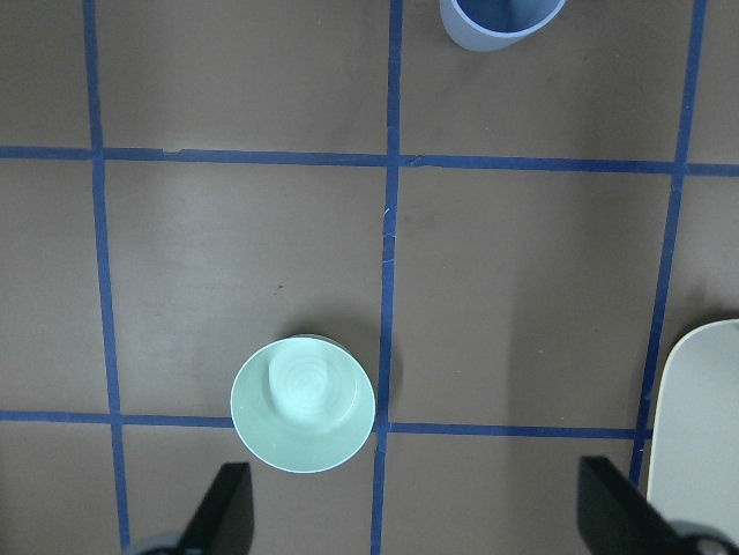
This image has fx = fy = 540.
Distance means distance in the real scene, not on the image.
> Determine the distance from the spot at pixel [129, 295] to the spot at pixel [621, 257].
42.5 centimetres.
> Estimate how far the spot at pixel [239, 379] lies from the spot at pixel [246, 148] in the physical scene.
19.0 centimetres.
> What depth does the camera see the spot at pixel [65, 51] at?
42.8 centimetres.
